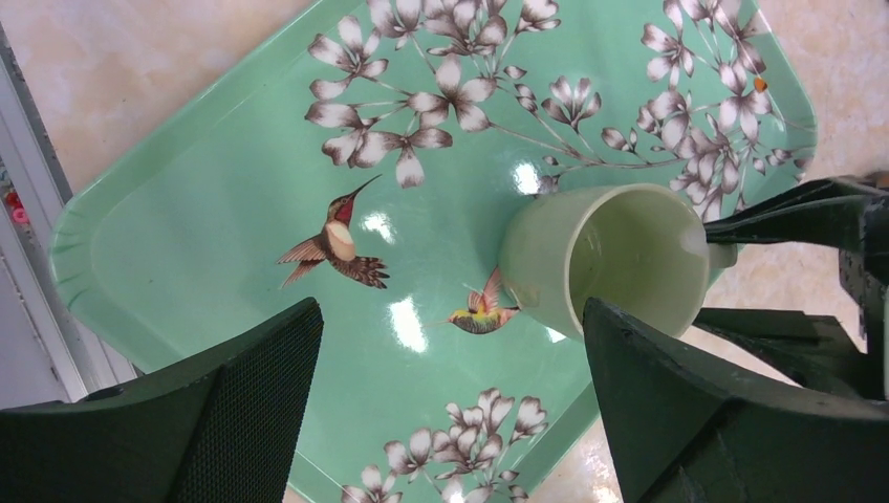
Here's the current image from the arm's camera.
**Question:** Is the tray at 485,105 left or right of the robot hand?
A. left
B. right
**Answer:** B

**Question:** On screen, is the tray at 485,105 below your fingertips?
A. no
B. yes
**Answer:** A

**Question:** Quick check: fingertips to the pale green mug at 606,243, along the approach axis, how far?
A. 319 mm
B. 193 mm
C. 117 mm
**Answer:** C

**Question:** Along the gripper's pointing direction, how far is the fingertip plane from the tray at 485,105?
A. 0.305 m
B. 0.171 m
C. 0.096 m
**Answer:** B

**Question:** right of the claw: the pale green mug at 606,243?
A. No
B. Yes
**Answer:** B

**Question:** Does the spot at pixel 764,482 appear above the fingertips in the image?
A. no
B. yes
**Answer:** A

